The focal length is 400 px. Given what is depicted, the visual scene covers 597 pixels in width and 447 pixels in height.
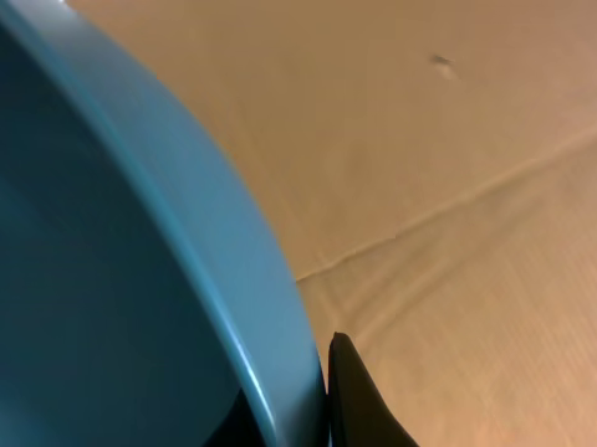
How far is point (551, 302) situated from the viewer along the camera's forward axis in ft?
1.195

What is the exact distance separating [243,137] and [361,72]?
141mm

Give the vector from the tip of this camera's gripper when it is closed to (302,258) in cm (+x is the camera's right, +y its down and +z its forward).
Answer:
(0.2, 0.4, 34.5)

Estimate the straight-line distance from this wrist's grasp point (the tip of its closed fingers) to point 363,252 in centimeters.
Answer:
32.8

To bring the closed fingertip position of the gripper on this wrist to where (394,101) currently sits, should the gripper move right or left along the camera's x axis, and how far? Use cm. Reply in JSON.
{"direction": "right", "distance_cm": 8.6}

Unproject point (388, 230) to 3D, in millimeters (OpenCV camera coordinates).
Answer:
(90, 7, 402)

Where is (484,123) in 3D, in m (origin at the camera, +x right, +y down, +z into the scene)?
(0.164, -0.088, 0.347)

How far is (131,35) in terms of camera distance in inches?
18.08

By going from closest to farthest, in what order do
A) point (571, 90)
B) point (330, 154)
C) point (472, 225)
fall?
point (571, 90)
point (472, 225)
point (330, 154)

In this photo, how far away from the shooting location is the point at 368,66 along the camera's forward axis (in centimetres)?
37.1

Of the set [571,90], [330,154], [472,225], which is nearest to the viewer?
[571,90]

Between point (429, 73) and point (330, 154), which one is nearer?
point (429, 73)

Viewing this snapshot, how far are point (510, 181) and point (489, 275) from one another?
9.0 cm

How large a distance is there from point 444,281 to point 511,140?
0.145 metres

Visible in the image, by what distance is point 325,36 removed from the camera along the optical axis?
0.378 m

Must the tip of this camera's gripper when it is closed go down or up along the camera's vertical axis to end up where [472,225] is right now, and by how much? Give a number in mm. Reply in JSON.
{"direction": "up", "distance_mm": 33}

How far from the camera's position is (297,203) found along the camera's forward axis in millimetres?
427

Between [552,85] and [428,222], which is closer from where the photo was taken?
[552,85]

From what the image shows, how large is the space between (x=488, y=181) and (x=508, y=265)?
81mm

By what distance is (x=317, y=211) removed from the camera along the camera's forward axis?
16.61 inches

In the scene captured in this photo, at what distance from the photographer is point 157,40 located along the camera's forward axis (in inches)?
17.64

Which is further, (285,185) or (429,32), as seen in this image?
(285,185)

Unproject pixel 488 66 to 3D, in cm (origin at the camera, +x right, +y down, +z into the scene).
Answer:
(16.2, -13.4, 33.5)

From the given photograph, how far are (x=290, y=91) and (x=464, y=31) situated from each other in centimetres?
16.7

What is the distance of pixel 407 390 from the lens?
0.438 metres

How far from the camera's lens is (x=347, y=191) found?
0.406 metres

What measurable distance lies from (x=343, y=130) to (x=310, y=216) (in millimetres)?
95
